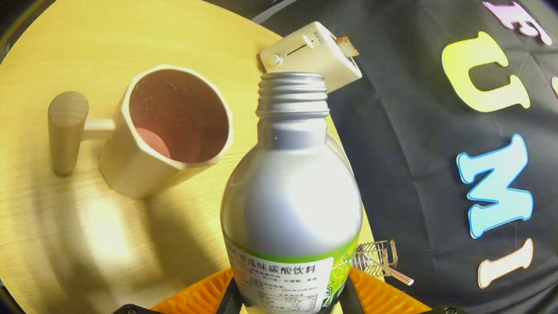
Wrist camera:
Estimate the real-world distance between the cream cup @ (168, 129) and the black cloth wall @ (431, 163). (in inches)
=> 27.4 inches
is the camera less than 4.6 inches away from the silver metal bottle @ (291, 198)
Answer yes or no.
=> Yes
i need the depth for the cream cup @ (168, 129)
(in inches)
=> 8.5 inches
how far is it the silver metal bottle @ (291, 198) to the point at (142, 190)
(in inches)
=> 6.1 inches
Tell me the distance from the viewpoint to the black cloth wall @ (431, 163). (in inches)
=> 23.2 inches
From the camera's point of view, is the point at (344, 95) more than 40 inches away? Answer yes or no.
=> No
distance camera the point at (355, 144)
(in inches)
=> 28.6 inches
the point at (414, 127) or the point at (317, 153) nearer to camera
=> The point at (317, 153)
